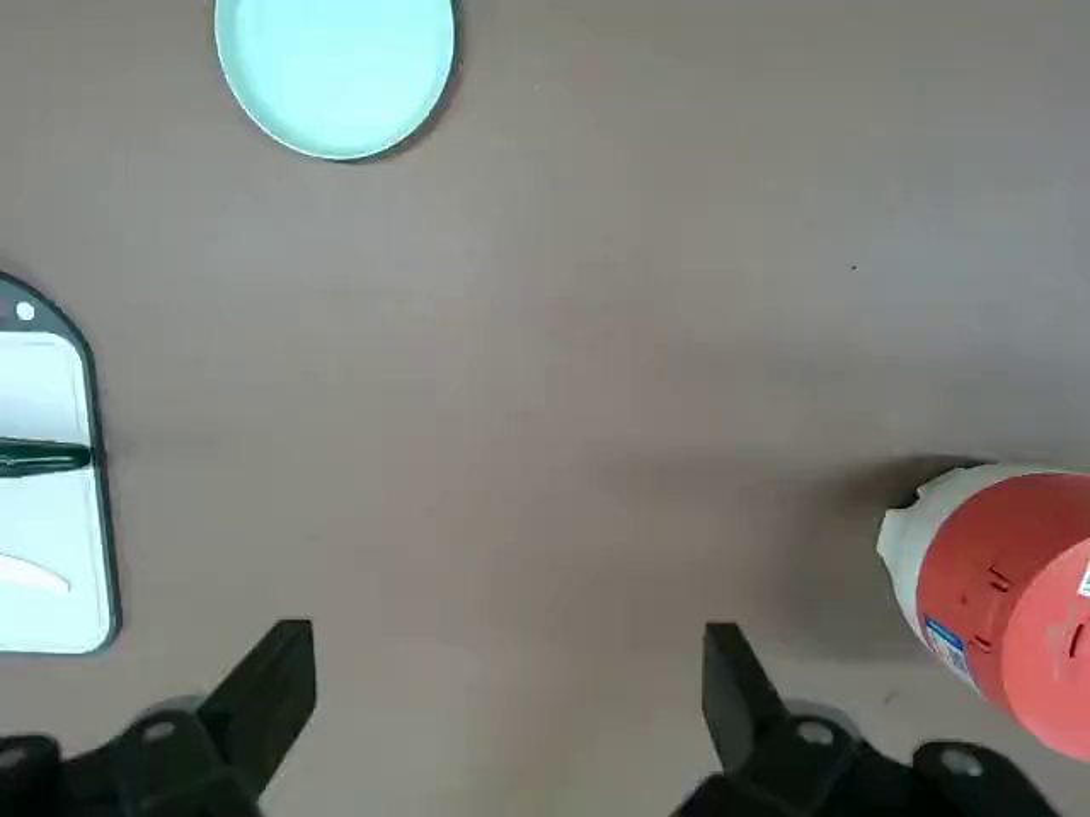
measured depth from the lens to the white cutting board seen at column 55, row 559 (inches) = 23.8
